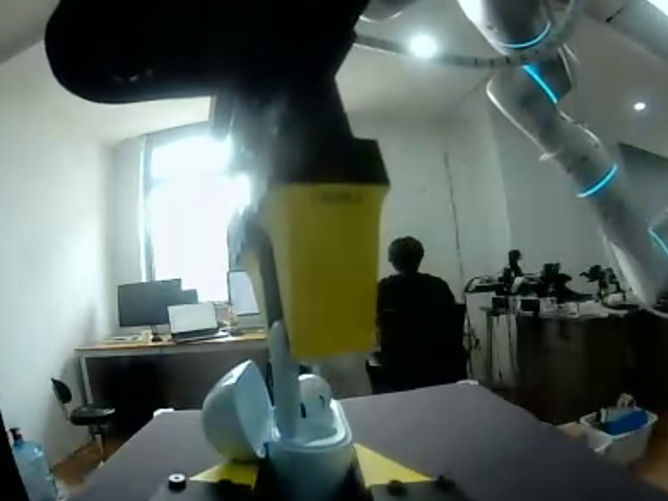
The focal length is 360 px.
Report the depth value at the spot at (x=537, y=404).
1.68 meters.
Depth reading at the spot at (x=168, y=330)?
2.42 meters.
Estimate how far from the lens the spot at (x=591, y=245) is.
2.46 meters.
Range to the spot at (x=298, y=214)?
0.07 meters.
